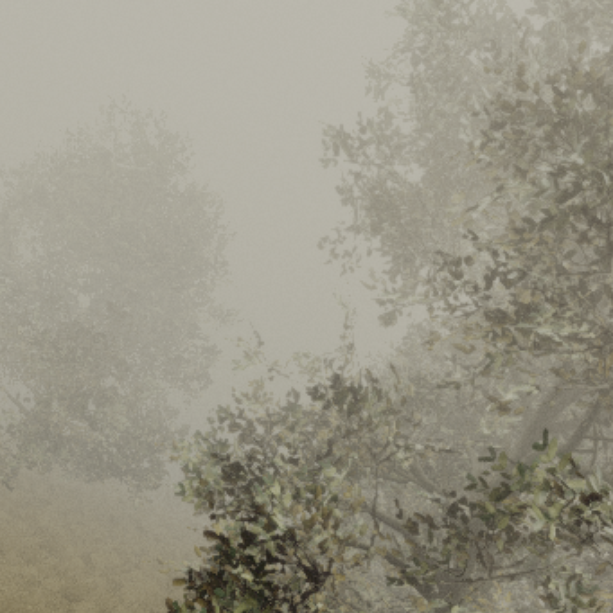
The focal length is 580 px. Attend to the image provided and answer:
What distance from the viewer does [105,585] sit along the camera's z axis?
15.0m

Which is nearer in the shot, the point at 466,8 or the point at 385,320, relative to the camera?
the point at 466,8

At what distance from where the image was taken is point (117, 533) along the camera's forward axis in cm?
2238

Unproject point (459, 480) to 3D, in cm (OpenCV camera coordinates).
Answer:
(368, 429, 1355)

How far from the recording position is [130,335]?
2650 centimetres

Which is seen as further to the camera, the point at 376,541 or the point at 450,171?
the point at 376,541

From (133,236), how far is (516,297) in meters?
20.8

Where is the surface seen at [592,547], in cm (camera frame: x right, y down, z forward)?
(260, 222, 506)

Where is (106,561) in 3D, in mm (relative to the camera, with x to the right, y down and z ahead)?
(-6302, 8096, 16883)

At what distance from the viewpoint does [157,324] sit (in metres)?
27.9

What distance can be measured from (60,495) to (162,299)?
10.7 metres

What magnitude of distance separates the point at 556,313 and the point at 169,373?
933 inches

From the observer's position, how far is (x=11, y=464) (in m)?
19.1

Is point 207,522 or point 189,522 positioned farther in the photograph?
point 207,522

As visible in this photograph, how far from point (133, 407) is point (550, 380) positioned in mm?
19587

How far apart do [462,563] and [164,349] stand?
66.5 ft

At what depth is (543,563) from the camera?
10.3 metres

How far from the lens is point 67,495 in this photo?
86.7ft

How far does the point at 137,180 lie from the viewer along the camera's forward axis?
25.8 metres

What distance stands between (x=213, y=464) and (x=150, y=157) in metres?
15.8

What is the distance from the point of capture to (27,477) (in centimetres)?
2718

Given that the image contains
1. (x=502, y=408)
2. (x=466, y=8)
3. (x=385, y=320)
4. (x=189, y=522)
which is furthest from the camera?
(x=189, y=522)

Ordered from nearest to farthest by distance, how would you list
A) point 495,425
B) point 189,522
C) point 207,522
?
point 495,425, point 189,522, point 207,522
